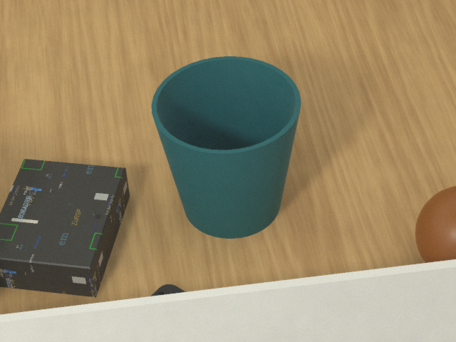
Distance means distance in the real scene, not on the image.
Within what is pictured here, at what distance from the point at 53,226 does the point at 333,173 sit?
18.6 cm

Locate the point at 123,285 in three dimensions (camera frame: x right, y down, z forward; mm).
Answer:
(-63, 68, 697)

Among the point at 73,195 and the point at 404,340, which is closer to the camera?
the point at 404,340

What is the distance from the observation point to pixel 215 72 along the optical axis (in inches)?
28.31

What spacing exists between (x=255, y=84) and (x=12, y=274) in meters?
0.187

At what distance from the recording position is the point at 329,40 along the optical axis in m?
0.861

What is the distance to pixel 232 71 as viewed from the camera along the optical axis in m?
0.719

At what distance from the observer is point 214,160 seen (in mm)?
659

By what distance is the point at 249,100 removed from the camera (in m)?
0.728

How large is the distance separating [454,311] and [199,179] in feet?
0.538

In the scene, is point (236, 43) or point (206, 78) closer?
point (206, 78)

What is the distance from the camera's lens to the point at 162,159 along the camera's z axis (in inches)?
30.54

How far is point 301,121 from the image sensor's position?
79.7cm

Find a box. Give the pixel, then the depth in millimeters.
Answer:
(60, 226), 698 millimeters

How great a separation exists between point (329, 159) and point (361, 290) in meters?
0.181

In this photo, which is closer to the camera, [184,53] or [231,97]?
[231,97]

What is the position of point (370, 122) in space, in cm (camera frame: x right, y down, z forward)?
(9.7, -3.3, 79.3)

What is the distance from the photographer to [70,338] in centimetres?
59.9
